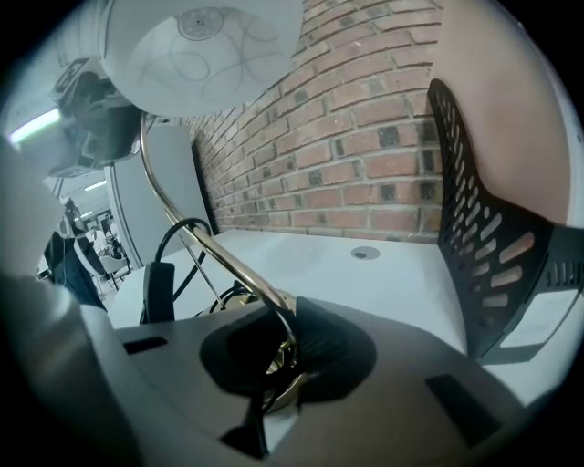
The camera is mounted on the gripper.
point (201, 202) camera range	78.2 centimetres
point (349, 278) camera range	20.6 centimetres
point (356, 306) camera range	15.4 centimetres
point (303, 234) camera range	44.1 centimetres
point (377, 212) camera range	28.4 centimetres
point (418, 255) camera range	20.1 centimetres
